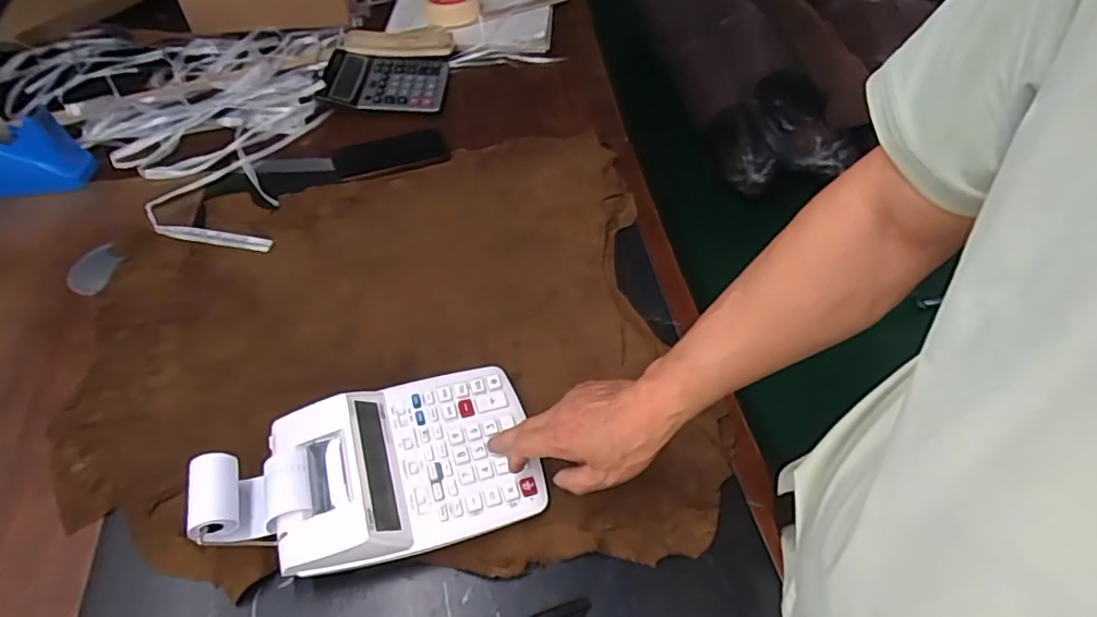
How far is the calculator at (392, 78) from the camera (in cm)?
96.1
